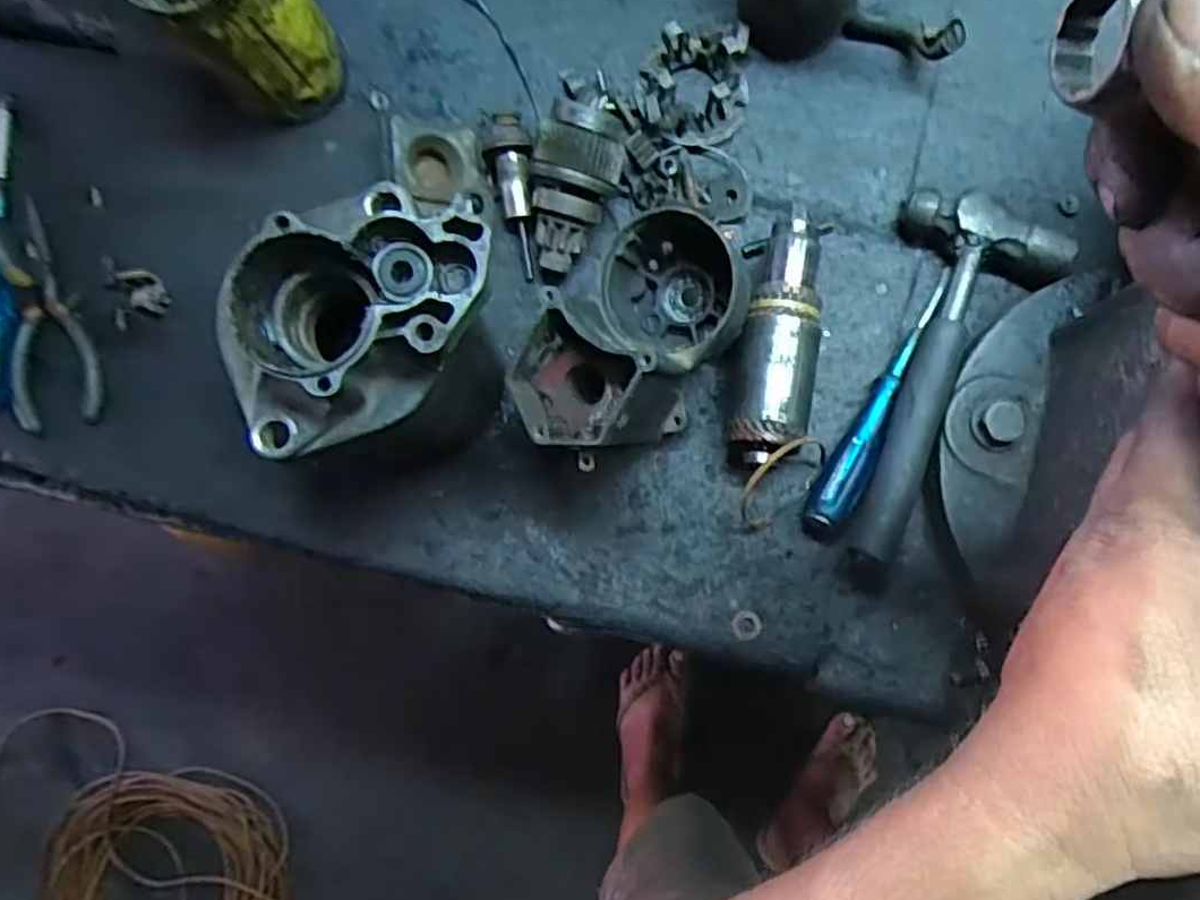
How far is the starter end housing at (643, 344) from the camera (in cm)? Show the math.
Edge pixels: (697, 209), (550, 446)
True size ≈ 15.8 cm
Apparent size = sqrt((697 - 550)^2 + (446 - 209)^2) = 279 px
Focal length ≈ 760 px
Depth = focal length * true size / apparent size = 760 * 15.8 / 279 = 43.0 cm
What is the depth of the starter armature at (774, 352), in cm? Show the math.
Edge pixels: (797, 206), (760, 464)
True size ≈ 15.9 cm
Apparent size = sqrt((797 - 760)^2 + (464 - 206)^2) = 261 px
Depth = focal length * true size / apparent size = 760 * 15.9 / 261 = 46.3 cm
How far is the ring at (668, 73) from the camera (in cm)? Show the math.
Edge pixels: (679, 23), (679, 145)
True size ≈ 7.5 cm
Apparent size = 145 - 23 = 122 px
Depth = focal length * true size / apparent size = 760 * 7.5 / 122 = 46.7 cm
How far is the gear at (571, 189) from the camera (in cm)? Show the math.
Edge pixels: (588, 102), (557, 283)
True size ≈ 11.3 cm
Apparent size = sqrt((588 - 557)^2 + (283 - 102)^2) = 184 px
Depth = focal length * true size / apparent size = 760 * 11.3 / 184 = 46.7 cm
